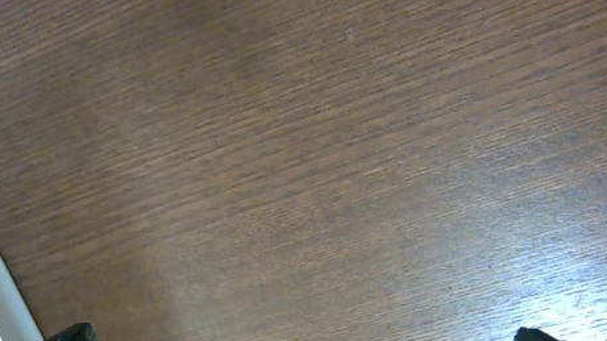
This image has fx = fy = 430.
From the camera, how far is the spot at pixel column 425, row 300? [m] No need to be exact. 0.21 metres
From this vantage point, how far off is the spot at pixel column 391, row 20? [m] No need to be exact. 0.19 metres
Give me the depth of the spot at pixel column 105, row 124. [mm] 211 millimetres
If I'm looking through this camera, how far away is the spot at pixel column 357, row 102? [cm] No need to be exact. 20 centimetres
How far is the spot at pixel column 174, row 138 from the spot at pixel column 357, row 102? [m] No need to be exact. 0.09 metres
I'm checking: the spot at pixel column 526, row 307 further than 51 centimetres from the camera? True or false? false
